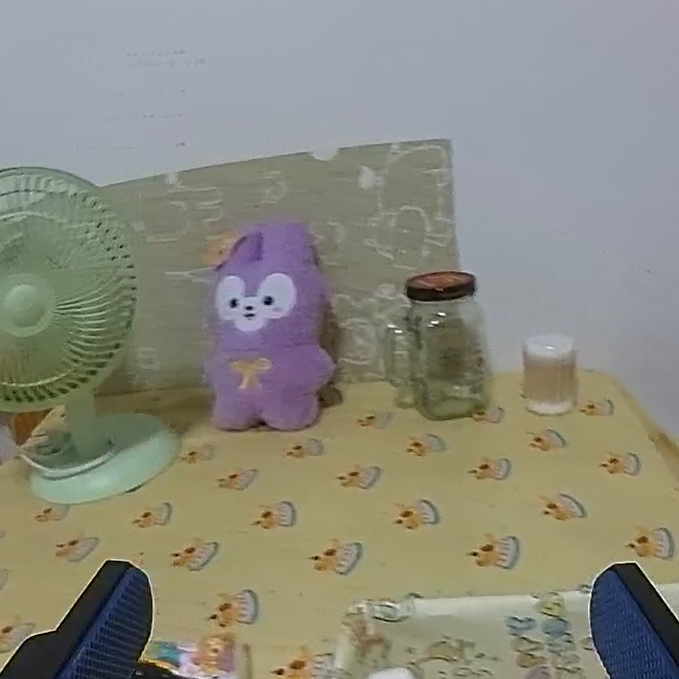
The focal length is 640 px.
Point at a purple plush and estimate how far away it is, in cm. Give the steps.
Location: (268, 370)
Edges: (269, 223), (269, 426)
Size in pixels = 426 − 223 = 203 px
Actual size ≈ 22.4 cm
Depth = focal length × actual size ÷ size in pixels = 640 × 22.4 ÷ 203 = 70.6 cm
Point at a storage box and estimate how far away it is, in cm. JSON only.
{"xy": [497, 658], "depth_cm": 26.9}
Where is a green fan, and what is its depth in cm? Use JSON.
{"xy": [22, 282], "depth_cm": 45.2}
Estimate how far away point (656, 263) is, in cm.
68.7
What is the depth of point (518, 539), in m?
0.456
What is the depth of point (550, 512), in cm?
48.0
